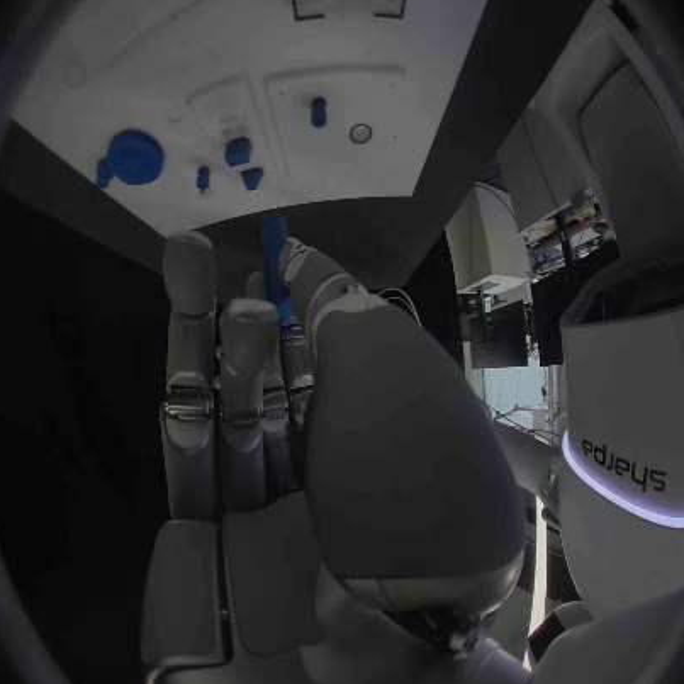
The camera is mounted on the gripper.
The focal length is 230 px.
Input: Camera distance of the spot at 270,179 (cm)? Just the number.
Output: 23.5
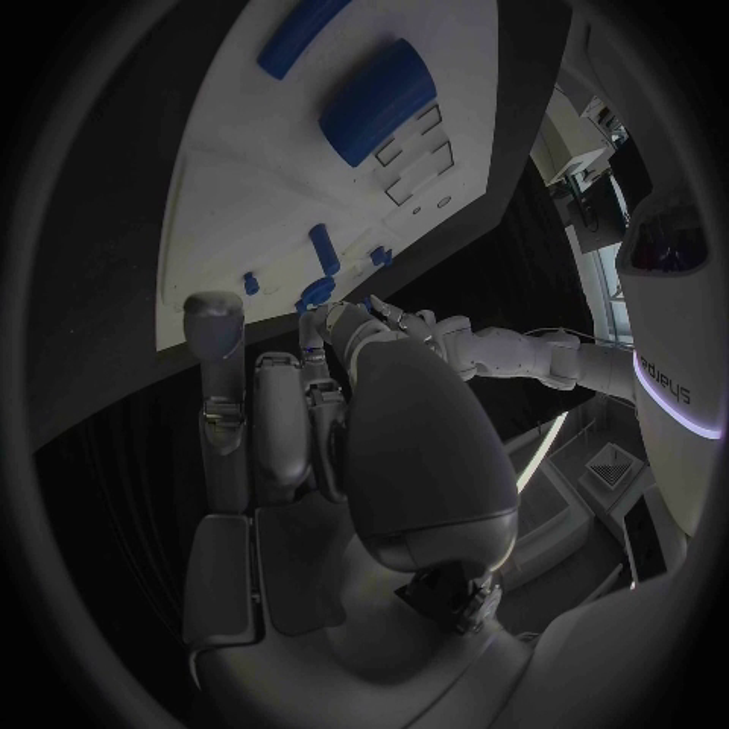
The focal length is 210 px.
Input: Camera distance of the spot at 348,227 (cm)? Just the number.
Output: 21.2
